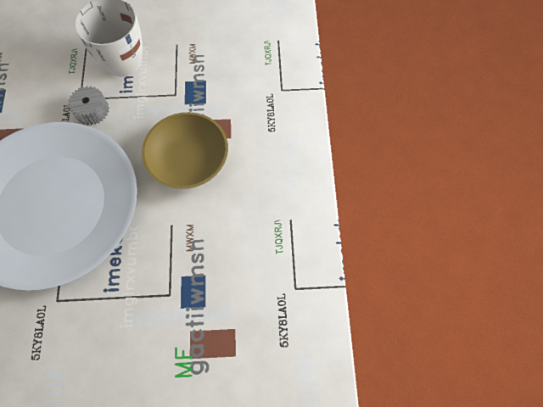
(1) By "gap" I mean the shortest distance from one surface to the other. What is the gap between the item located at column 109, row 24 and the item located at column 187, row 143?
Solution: About 8.4 centimetres
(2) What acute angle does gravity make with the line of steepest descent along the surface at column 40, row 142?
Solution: About 72°
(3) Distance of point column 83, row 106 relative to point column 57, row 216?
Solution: About 12.9 centimetres
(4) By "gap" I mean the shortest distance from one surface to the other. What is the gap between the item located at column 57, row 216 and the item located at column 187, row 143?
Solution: About 1.5 centimetres
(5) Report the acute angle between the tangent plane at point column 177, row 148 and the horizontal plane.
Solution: About 0°
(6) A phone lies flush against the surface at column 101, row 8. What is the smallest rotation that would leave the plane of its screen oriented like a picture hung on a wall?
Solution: About 2°
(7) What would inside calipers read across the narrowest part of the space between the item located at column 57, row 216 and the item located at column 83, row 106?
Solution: About 0.7 centimetres
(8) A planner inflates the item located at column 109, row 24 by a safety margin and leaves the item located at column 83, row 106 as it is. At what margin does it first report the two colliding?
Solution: About 2.7 centimetres
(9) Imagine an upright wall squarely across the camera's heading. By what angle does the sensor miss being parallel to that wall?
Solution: About 68°
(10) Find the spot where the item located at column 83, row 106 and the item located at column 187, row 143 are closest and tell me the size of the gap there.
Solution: About 6.7 centimetres
